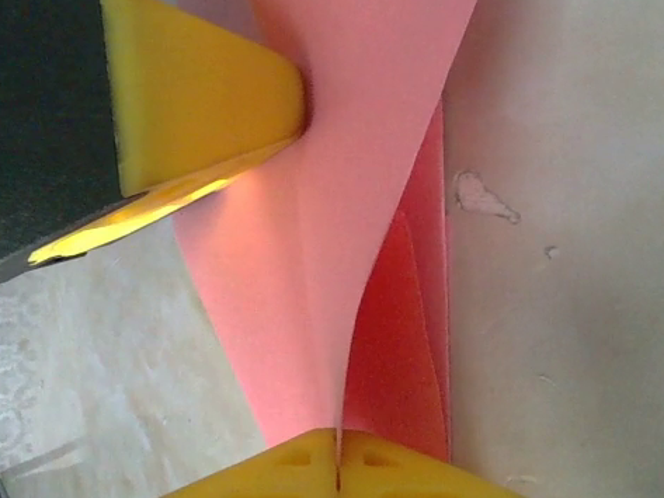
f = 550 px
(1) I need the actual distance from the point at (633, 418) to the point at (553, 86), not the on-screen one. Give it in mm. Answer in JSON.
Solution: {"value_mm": 44}
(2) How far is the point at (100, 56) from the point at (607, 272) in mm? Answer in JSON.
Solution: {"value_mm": 82}
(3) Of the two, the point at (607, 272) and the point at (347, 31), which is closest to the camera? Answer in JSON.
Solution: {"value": "point at (607, 272)"}
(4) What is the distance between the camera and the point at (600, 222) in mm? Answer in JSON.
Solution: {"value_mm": 70}
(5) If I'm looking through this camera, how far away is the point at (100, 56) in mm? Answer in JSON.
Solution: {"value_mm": 89}
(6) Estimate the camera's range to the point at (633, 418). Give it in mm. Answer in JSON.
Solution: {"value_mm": 66}
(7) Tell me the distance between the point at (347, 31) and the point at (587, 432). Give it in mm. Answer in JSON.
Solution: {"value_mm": 79}
